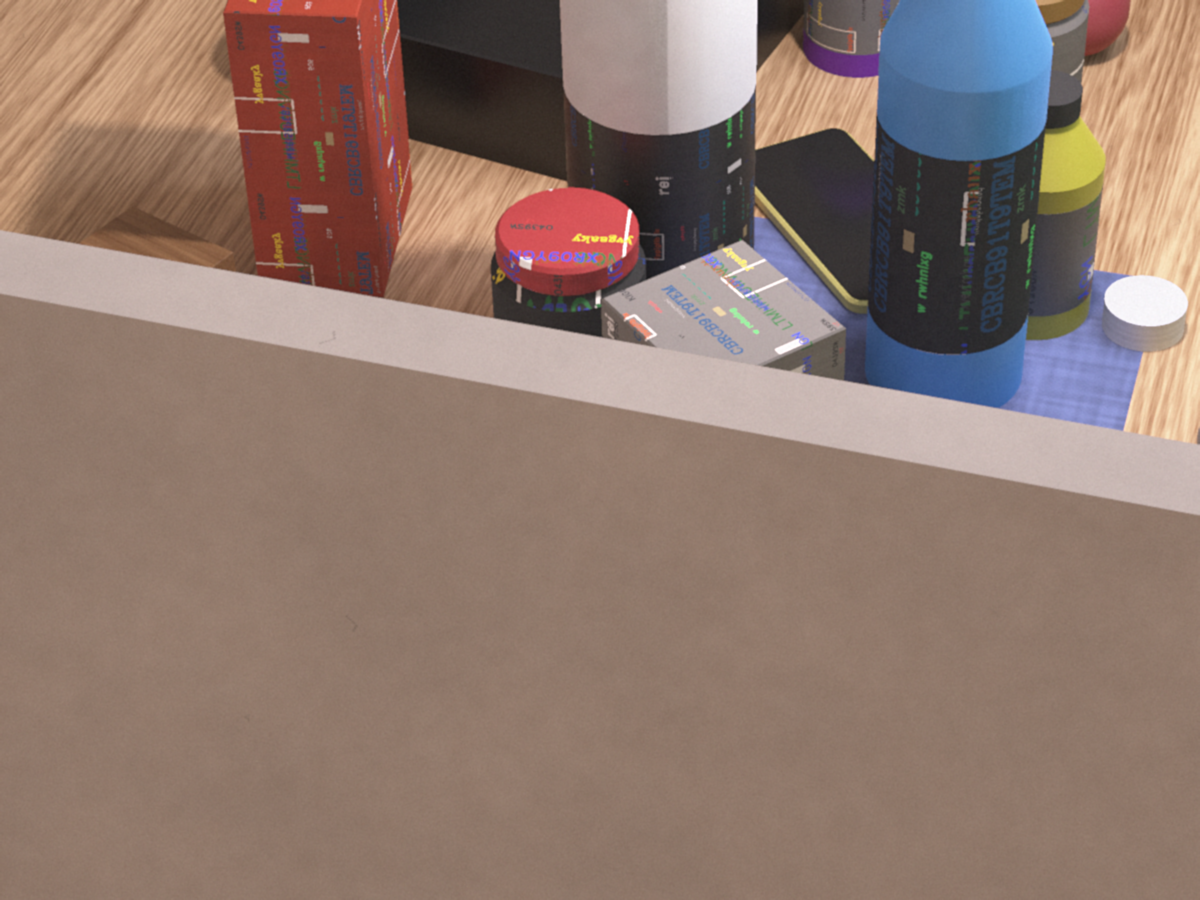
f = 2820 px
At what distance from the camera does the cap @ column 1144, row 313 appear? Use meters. 1.37
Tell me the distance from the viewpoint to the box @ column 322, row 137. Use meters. 1.36
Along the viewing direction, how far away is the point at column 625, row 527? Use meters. 0.57
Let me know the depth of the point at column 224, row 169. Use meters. 1.51
